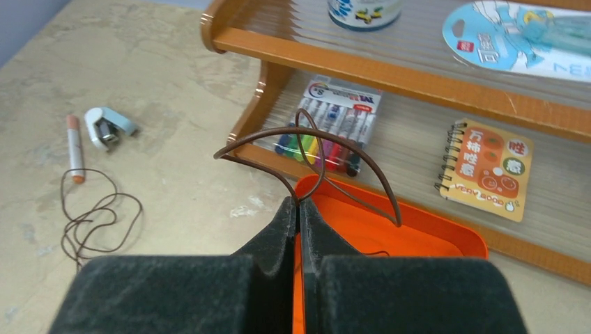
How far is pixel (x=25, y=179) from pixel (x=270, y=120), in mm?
It comes to 354 mm.

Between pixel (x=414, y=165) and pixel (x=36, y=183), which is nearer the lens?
Looks like pixel (x=414, y=165).

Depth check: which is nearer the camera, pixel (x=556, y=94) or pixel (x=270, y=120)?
The closer one is pixel (x=556, y=94).

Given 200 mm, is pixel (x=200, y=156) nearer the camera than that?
No.

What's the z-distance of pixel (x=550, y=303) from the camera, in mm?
Around 284 mm.

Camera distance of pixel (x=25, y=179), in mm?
Looks like 417 mm.

